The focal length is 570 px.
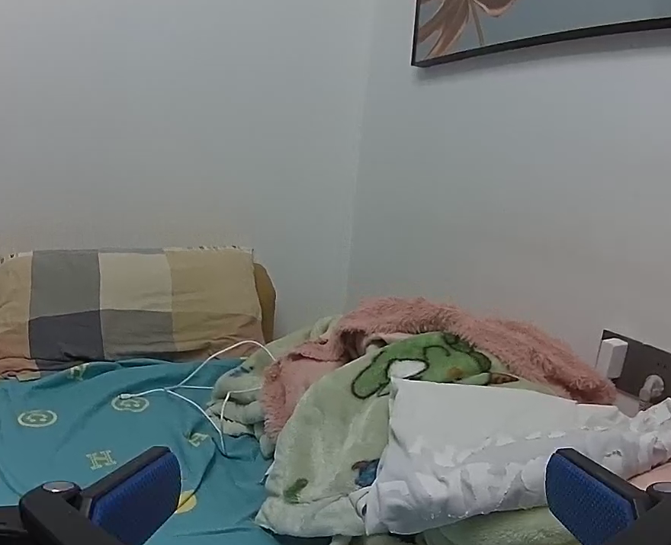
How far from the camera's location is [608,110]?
90.0 centimetres

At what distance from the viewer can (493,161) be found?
116.9cm

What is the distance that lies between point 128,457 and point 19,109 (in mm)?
1009

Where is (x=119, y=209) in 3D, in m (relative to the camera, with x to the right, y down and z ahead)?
(-0.581, -0.177, 1.453)

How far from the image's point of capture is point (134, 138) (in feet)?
4.731

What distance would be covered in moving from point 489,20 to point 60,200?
1142 millimetres

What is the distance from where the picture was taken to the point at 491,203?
117.6cm

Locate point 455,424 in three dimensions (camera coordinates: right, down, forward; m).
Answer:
(0.120, 0.151, 0.547)

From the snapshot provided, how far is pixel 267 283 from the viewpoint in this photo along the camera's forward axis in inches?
61.23

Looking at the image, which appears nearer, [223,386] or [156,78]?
[223,386]

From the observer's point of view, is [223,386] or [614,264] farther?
[223,386]

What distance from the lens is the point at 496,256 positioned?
3.794 ft

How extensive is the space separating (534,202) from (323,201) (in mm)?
767

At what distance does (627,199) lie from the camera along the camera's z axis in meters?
0.863

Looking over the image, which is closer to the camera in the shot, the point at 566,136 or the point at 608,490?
the point at 608,490

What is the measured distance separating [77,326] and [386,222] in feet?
2.768

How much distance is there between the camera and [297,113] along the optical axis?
5.305 feet

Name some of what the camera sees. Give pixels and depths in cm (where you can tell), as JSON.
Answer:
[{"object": "white garment", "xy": [520, 457], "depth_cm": 44.6}, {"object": "teal sheet", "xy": [55, 450], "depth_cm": 80.8}, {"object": "green blanket", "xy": [352, 434], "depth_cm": 66.4}, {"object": "white charging cable", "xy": [184, 385]}]
